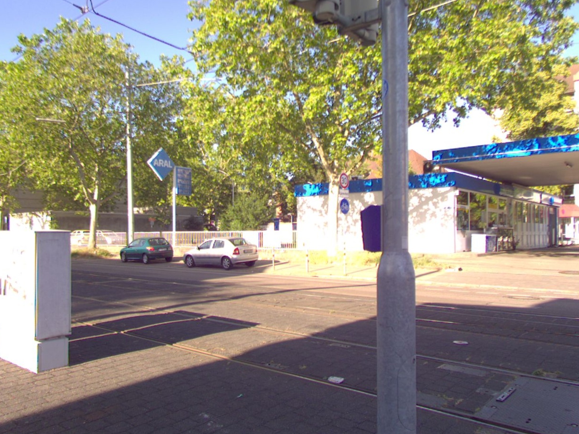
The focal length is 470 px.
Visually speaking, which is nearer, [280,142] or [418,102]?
[418,102]

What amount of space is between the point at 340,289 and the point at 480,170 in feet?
56.8

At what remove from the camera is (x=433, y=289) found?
42.7 feet

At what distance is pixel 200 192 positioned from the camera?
60.1 m

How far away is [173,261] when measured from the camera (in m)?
27.6

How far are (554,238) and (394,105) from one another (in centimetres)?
4260

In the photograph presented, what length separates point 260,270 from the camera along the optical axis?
21.0 m

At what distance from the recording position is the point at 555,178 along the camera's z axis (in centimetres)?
3028

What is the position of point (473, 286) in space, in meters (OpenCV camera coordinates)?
(5.53, 2.04, 14.49)

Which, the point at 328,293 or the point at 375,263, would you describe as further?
the point at 375,263

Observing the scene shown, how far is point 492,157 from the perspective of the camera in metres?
21.9

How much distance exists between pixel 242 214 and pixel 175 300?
23599 mm

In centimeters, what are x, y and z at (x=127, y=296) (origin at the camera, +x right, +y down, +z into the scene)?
(-363, 173, 1045)

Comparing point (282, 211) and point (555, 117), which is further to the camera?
point (282, 211)

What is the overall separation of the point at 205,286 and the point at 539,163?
19.1 metres

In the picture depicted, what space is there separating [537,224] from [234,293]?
3241cm

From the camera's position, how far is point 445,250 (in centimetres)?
2328

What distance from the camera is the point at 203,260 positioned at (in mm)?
22119

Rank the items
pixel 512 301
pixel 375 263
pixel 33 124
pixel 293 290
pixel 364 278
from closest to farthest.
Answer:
pixel 512 301 < pixel 293 290 < pixel 364 278 < pixel 375 263 < pixel 33 124

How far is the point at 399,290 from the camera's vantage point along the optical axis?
1266cm

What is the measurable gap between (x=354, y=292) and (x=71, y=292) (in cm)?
783

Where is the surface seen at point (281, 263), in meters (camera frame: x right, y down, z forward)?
(-0.42, 2.22, 23.08)

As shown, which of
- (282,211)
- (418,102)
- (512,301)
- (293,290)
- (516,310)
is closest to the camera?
(418,102)
